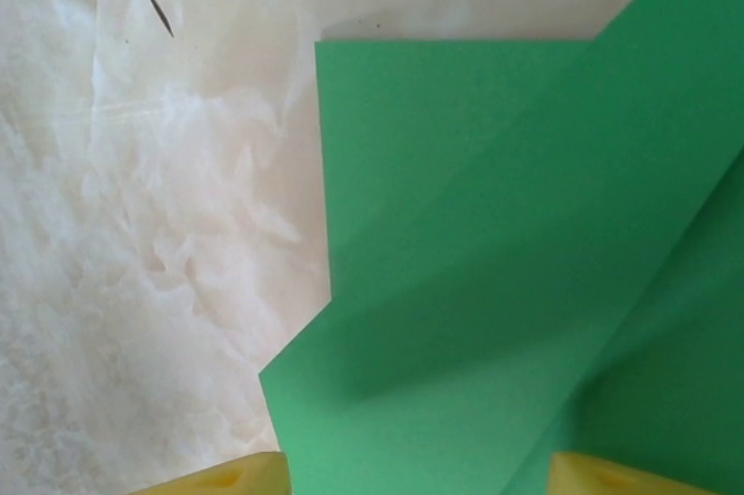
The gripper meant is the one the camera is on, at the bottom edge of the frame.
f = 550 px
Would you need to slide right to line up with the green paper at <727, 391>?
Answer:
Yes
